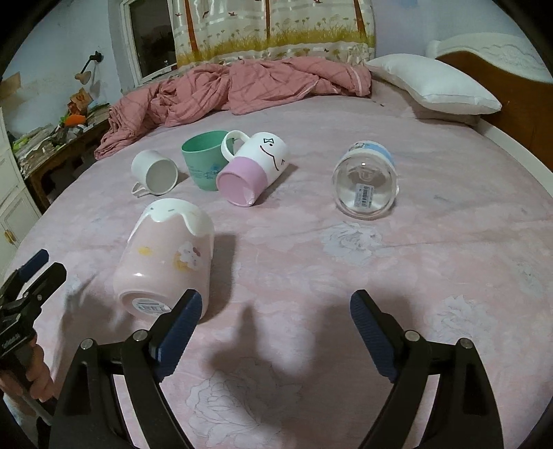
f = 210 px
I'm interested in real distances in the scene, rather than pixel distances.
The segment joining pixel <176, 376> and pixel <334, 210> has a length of 247 mm.
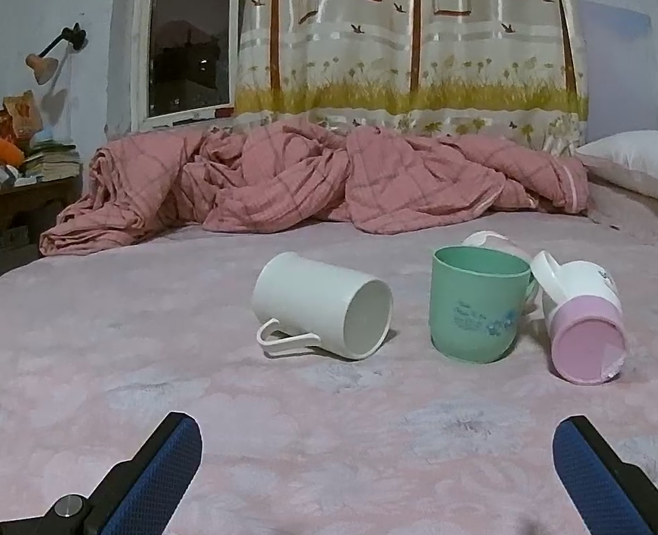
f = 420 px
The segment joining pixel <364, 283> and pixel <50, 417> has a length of 281 mm.
